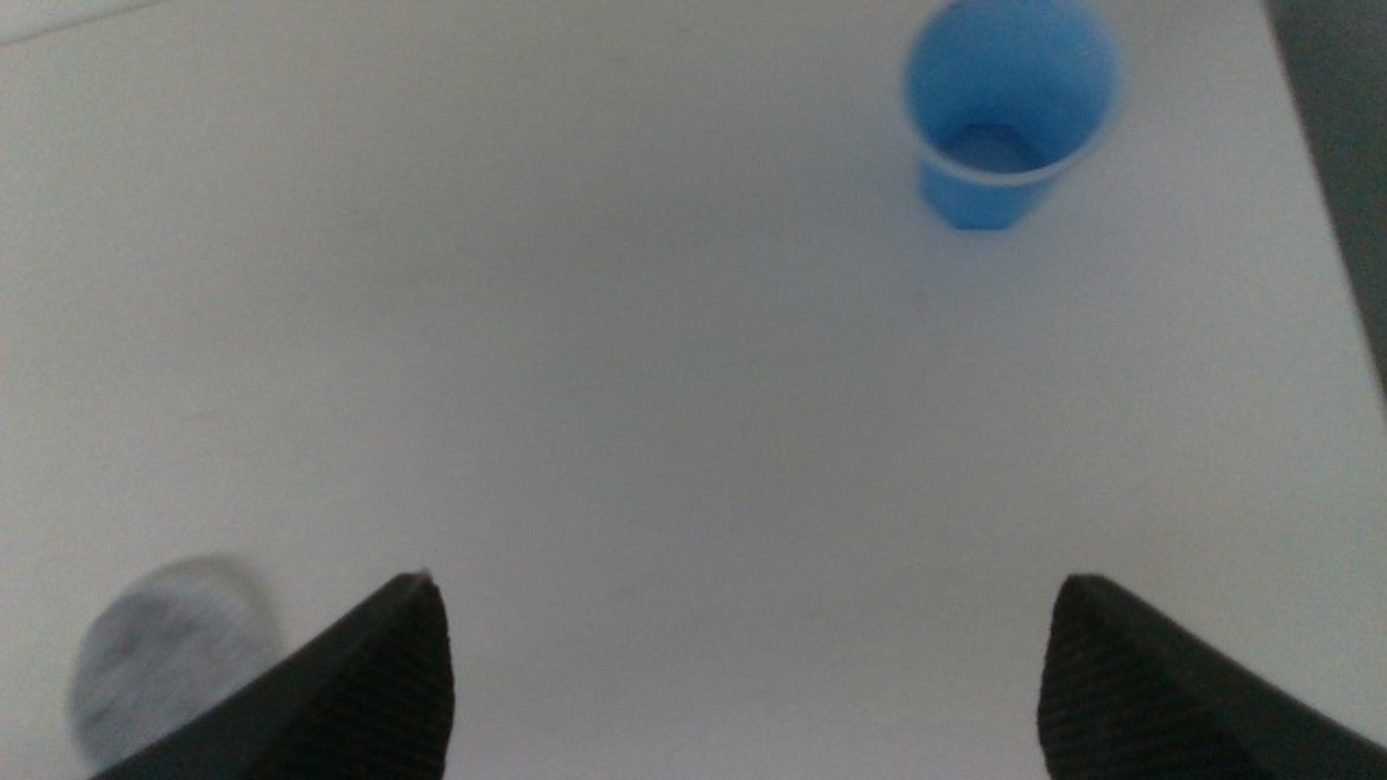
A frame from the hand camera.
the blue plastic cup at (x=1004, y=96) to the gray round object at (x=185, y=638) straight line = 0.392 metres
